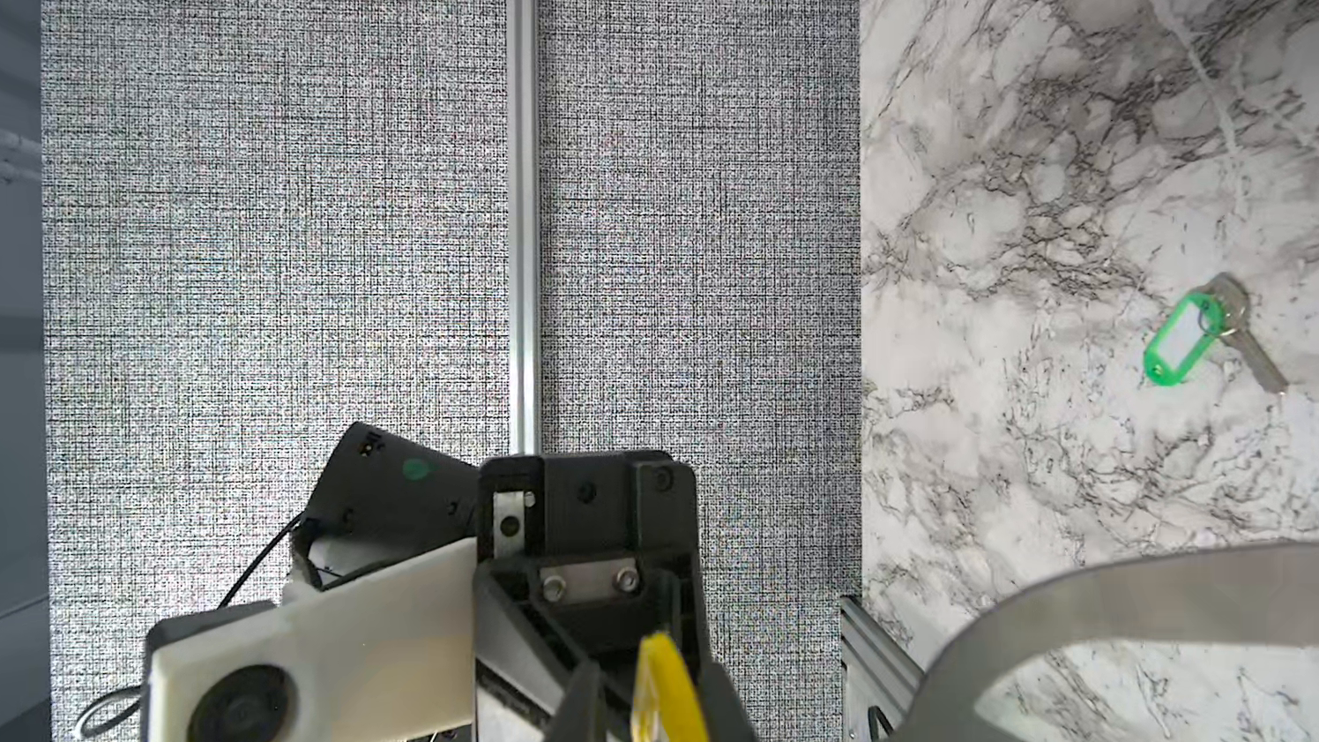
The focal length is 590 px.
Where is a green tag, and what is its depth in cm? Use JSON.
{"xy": [1190, 329], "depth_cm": 27.6}
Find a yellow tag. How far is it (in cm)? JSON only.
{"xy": [667, 726], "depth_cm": 7.7}
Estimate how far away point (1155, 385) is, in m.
0.30
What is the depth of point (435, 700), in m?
0.18
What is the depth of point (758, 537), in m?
0.73
